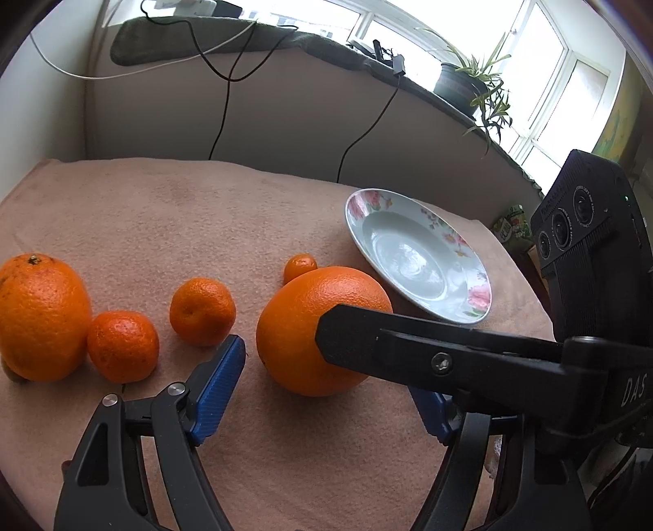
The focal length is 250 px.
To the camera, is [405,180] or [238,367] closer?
[238,367]

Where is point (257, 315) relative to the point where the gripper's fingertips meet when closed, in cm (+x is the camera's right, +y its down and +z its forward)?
(-4.1, -0.6, 2.5)

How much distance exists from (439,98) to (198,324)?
22.12 inches

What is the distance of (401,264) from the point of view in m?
0.244

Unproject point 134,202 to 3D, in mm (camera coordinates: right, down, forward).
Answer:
(-169, -62, 174)

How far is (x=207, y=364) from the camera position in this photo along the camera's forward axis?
0.084m

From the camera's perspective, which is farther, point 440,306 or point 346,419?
point 440,306

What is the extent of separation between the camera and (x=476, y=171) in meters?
0.558

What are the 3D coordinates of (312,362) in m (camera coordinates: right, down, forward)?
(-0.004, 0.037, 0.098)

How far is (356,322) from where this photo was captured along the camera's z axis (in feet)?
0.244

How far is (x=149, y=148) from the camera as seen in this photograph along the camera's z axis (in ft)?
1.044

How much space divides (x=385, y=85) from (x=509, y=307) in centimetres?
42.1

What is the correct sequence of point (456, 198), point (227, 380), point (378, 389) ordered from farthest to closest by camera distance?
point (456, 198) > point (378, 389) > point (227, 380)

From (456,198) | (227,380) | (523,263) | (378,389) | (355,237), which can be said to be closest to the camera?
(227,380)

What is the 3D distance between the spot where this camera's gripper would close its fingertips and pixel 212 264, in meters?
0.095

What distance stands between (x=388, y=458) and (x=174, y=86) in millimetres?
497

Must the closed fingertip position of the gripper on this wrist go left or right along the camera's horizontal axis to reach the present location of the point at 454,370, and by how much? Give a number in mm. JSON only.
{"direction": "right", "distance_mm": 32}

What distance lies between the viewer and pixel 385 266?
0.761 feet

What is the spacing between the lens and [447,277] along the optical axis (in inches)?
10.04

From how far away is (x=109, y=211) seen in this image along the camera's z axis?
156 mm

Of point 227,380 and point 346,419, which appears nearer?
point 227,380

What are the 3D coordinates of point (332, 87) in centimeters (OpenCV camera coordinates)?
(1.8, -30.5, 33.4)

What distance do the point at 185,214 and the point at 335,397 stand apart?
18.2cm

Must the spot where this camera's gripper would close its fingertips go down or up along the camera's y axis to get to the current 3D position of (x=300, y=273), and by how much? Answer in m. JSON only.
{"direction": "up", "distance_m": 0.034}

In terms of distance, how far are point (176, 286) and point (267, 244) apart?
8.2cm

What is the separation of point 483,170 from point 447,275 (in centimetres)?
52.4

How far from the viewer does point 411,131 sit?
1.428 ft
